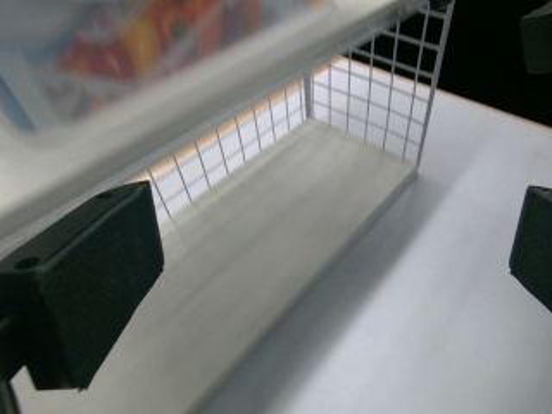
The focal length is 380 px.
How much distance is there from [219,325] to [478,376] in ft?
0.630

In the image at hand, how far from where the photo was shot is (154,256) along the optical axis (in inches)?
3.63

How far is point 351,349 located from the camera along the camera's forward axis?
10.91 inches

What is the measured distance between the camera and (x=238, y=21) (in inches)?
6.62

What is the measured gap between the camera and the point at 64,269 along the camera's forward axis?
66mm

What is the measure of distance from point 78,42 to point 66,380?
105mm

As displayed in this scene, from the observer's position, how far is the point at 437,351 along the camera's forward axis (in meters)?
0.269

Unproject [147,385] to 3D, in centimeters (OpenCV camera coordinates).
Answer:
(-8.7, 12.2, 26.4)

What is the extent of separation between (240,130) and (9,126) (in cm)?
34.1

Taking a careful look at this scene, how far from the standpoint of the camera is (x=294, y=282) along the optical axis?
307 millimetres

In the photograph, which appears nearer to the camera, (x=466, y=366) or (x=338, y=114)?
(x=466, y=366)

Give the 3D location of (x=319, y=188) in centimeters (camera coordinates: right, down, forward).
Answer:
(4.5, -1.8, 37.8)

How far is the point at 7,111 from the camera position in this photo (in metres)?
0.130

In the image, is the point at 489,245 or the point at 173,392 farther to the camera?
the point at 489,245

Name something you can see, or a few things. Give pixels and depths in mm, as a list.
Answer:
- container [118,43]: 135 mm

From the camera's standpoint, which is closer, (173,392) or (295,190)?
(173,392)

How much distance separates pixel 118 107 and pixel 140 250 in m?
0.080

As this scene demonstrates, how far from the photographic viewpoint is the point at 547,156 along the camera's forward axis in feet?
1.306
